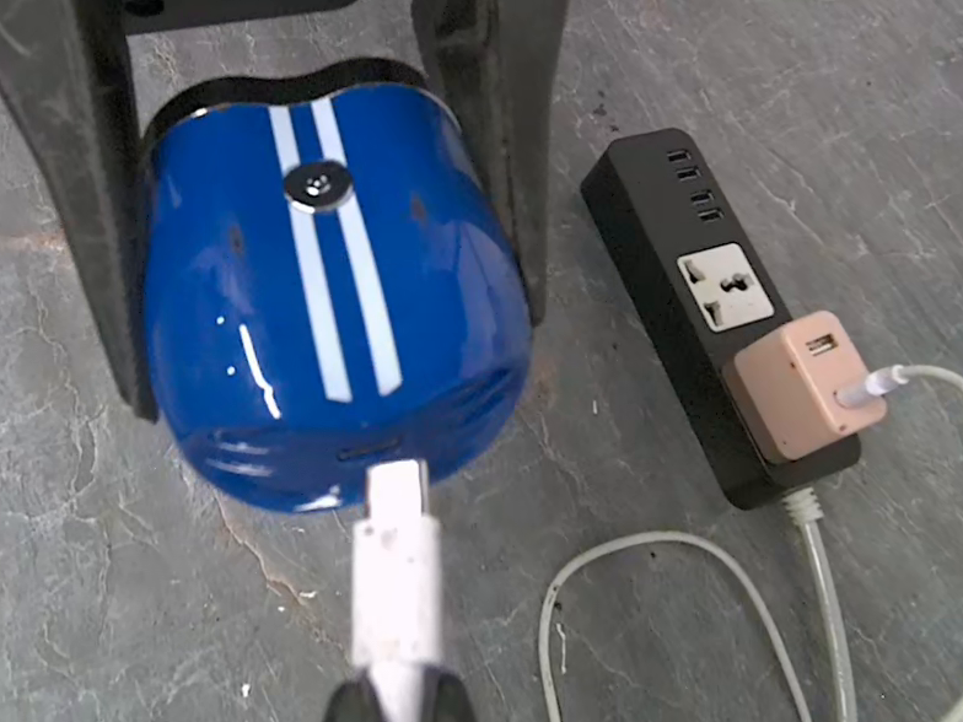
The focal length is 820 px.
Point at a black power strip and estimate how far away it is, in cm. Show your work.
Location: (701, 291)
Edge pixels: (652, 343), (771, 283)
Size in the image = √((771 − 652)² + (343 − 283)²) = 133 px
Real size ≈ 5.7 cm
Depth = focal length × real size / size in the image = 820 × 5.7 / 133 = 35.1 cm
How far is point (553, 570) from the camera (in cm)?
31.7
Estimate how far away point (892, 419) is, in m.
0.380
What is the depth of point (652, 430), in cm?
35.4
